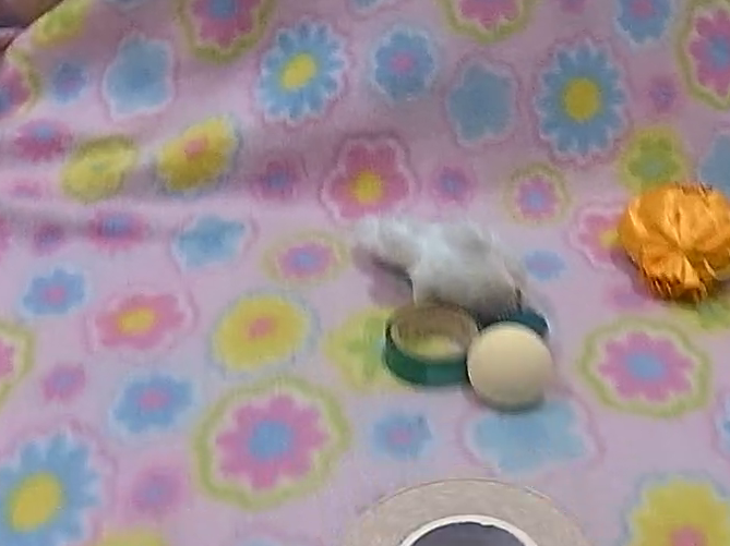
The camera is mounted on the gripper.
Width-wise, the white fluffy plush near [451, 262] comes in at 4 cm.
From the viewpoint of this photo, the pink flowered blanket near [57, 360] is 38 cm away.
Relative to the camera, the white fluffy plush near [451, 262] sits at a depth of 40 cm.
